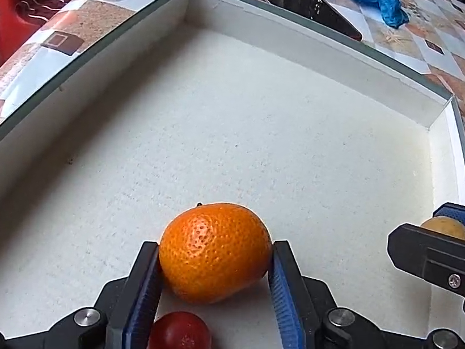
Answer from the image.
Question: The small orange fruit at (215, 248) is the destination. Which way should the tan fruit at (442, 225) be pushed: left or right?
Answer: left

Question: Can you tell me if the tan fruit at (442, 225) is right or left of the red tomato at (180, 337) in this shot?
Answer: right

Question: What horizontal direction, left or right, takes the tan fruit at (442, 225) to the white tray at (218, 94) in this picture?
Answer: left

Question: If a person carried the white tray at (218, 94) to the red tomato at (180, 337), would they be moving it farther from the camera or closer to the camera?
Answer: closer

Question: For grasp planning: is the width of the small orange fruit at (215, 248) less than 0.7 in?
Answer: no

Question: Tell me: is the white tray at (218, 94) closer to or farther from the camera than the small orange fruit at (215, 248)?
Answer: farther

